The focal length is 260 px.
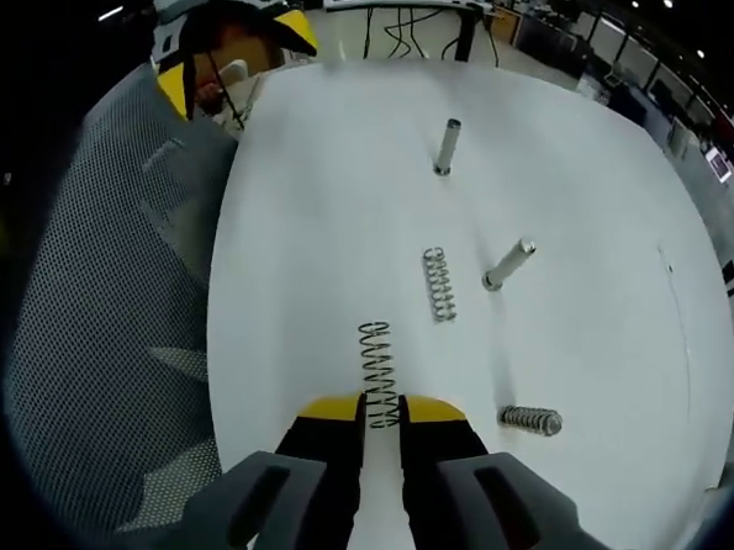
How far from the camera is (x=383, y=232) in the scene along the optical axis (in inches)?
8.12

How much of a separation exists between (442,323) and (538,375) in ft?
0.292

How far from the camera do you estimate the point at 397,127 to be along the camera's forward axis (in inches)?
10.37

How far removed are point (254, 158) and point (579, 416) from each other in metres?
0.403

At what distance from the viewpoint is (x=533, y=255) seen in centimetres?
19.6

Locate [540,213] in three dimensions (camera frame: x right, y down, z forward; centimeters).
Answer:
(17.2, -6.2, 21.4)

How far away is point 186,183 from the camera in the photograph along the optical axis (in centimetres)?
21.5

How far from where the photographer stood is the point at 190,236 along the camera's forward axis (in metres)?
0.217

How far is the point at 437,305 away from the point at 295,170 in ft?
0.601

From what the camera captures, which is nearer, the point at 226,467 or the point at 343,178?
the point at 226,467

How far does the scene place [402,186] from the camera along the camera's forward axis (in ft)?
0.740

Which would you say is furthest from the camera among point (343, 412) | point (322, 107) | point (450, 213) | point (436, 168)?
point (322, 107)

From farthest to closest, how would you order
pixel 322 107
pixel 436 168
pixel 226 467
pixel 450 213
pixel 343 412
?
1. pixel 322 107
2. pixel 436 168
3. pixel 450 213
4. pixel 226 467
5. pixel 343 412

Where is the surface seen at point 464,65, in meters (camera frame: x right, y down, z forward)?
(0.185, -0.414, 0.365)

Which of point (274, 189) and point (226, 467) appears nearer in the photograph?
point (226, 467)

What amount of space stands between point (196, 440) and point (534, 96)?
2.237 ft

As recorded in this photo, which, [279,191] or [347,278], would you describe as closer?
[347,278]

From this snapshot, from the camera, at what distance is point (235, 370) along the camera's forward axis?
0.542 ft

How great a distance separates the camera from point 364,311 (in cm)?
18.1

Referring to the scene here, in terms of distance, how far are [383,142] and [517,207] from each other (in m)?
0.152

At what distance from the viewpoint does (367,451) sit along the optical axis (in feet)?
0.467

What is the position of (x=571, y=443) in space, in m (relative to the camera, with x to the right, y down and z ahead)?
(0.165, 0.136, 0.129)

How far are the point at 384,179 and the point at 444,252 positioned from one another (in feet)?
0.292
